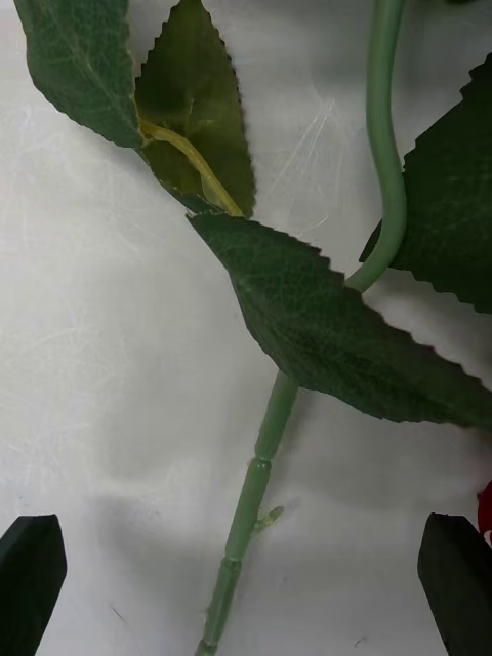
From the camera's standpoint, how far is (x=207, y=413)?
11.4 centimetres

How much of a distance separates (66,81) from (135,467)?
3.92 inches

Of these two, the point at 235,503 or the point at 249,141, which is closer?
the point at 249,141

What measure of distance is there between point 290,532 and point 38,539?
0.226 feet

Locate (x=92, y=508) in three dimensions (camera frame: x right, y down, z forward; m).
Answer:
(-0.047, 0.057, 0.125)

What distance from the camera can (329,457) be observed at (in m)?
0.113

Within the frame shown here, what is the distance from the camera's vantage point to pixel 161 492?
4.79 inches

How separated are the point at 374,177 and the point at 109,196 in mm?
67

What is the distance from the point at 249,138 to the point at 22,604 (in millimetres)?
113

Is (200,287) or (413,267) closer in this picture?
(413,267)

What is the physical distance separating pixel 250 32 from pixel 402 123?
41 millimetres

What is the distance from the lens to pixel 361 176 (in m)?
0.096

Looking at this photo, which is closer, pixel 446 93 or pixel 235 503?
pixel 446 93

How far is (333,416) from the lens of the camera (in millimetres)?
110

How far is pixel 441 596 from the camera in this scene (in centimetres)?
8.5

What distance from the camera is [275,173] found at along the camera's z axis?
9.8 centimetres

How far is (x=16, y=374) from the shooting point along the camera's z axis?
0.386 ft

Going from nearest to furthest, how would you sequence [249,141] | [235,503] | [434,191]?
[434,191] → [249,141] → [235,503]

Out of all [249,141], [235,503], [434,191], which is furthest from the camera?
[235,503]

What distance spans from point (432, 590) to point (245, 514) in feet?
0.155

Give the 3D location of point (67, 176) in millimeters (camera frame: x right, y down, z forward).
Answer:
(-46, -39, 103)

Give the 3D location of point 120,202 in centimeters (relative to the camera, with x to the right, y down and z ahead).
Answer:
(-3.2, -3.3, 10.4)

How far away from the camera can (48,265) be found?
10.9cm
